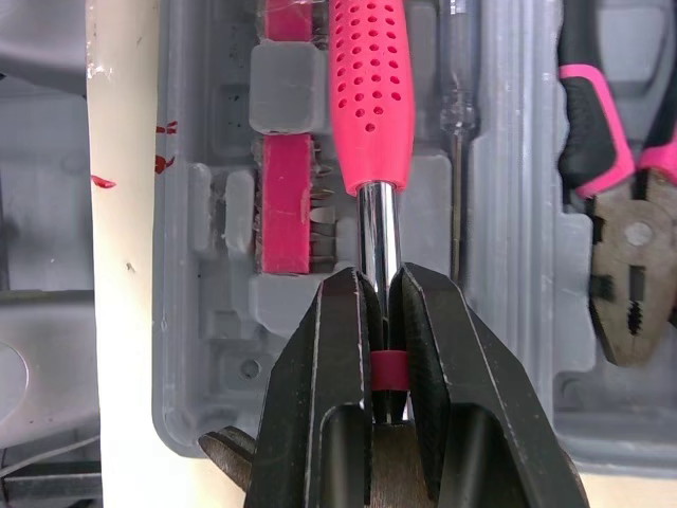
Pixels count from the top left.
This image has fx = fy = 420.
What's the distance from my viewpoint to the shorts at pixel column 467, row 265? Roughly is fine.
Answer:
No shorts in view, so I can't say.
Where along the depth axis is the thin screwdriver at pixel column 457, row 100, counting from the camera? Roughly is fine.
Answer:
In this image, the depth of the thin screwdriver at pixel column 457, row 100 is roughly 130 millimetres.
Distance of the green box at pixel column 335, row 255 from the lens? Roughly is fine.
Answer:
This image doesn't seem to have a green box in it.
how far away is the hammer at pixel column 369, row 95 from the camera in this shot
Roughly is fine.
Answer:
The distance between the lens and the hammer at pixel column 369, row 95 is 103 millimetres.
